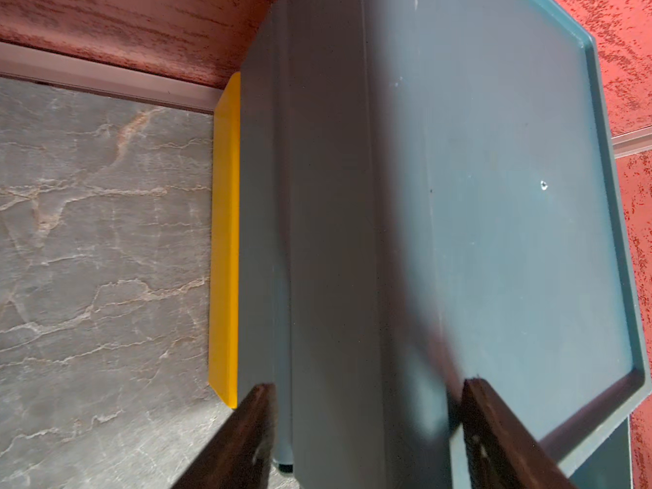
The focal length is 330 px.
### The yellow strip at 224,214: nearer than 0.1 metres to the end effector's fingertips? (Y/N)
N.

